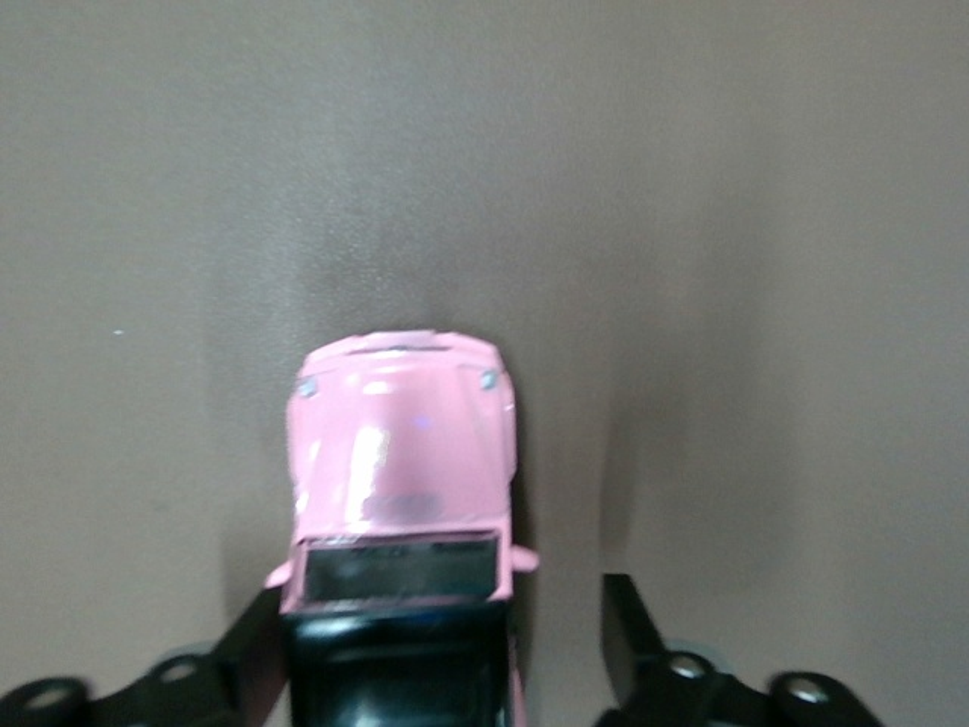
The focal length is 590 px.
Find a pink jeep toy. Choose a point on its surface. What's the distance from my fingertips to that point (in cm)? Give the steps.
Where the fingertips would meet: at (452, 592), depth ~ 16.4 cm
Pink jeep toy: at (395, 576), depth ~ 12.4 cm
Ahead = object depth - fingertip depth = 12.4 - 16.4 = -4.0 cm
Right of the fingertips ~ -0.9 cm
Down from the fingertips ~ -1.8 cm
Distance = sqrt(ahead**2 + right**2 + down**2) = sqrt((-4.0)**2 + (-0.9)**2 + (-1.8)**2) = 4.5 cm
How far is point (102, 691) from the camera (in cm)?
15.7
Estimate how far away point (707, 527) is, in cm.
15.8
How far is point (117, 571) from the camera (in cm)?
15.4
